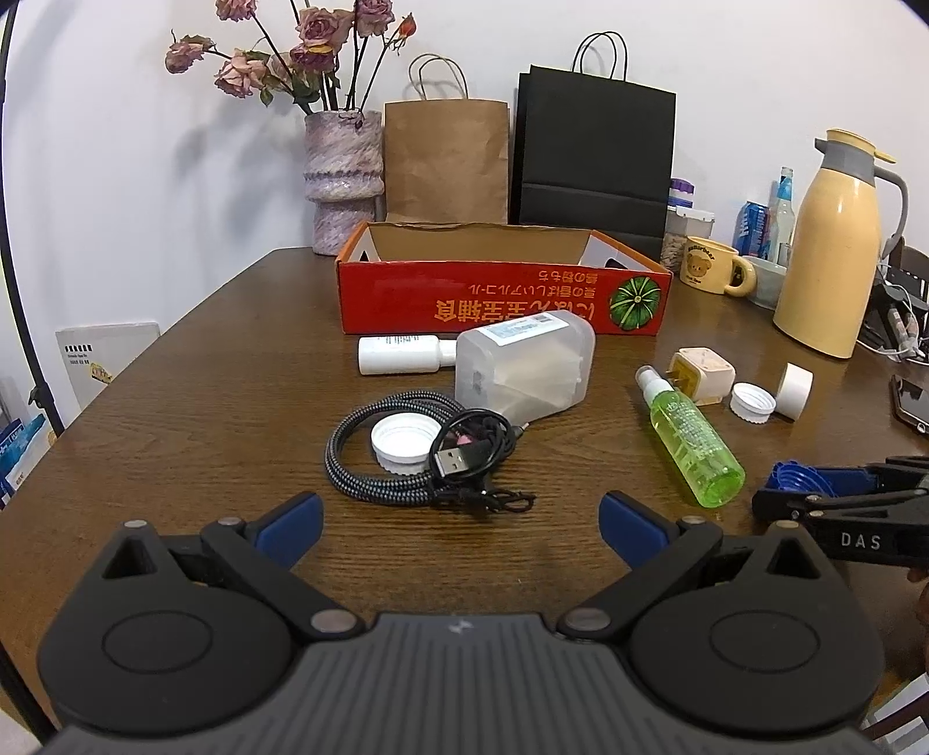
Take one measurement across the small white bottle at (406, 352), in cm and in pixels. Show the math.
Real span ≈ 2.9 cm
Edge pixels: (406, 335), (408, 374)
Apparent span = √((408 - 406)² + (374 - 335)²) = 39 px
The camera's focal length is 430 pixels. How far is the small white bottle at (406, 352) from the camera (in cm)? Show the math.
Depth = focal length × real span / apparent span = 430 × 2.9 / 39 = 32.0 cm
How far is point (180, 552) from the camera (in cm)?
7.8
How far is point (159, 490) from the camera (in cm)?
20.7
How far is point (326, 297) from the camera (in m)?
0.49
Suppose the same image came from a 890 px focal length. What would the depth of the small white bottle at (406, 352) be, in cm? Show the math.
Depth = focal length × real span / apparent span = 890 × 2.9 / 39 = 66.2 cm
